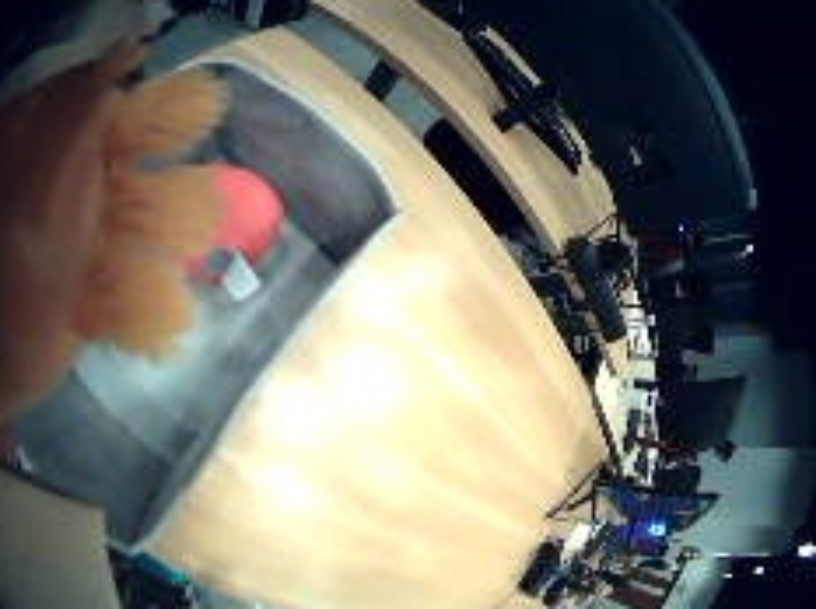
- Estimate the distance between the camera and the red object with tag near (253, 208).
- 20.4 centimeters from the camera.
